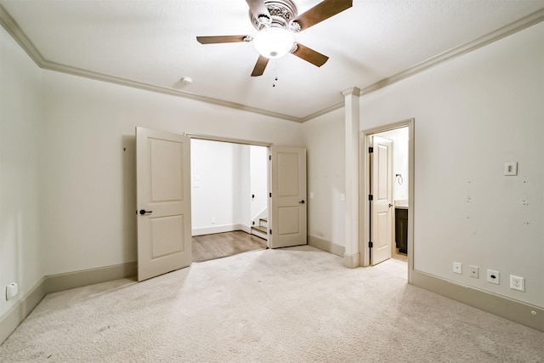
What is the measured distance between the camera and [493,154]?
214cm

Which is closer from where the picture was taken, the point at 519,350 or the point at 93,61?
the point at 519,350

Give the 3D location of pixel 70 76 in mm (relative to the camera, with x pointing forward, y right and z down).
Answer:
(2732, -2473, -1297)

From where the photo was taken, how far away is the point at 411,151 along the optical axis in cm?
274

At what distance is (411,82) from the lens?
277cm

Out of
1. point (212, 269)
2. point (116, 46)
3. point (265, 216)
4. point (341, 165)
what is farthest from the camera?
point (265, 216)

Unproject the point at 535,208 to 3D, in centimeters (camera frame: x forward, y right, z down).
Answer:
(192, 227, 24)

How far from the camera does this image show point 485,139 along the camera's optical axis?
2.18 meters

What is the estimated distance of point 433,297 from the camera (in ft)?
8.02

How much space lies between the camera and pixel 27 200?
225 cm

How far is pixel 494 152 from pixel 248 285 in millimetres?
2955

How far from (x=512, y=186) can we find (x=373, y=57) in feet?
6.07

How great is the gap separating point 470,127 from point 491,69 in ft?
1.81

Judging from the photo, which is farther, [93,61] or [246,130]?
[246,130]

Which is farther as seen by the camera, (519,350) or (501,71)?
(501,71)

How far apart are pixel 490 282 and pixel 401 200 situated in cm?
224

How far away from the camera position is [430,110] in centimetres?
259

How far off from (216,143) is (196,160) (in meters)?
0.67

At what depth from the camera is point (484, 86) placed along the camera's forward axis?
220 cm

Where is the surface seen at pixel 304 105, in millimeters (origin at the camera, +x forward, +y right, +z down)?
(3994, 589, -1361)

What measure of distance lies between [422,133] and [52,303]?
14.9 ft

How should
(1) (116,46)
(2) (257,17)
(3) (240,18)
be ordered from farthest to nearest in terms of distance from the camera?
(1) (116,46) → (3) (240,18) → (2) (257,17)

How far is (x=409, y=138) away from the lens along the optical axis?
9.12 ft
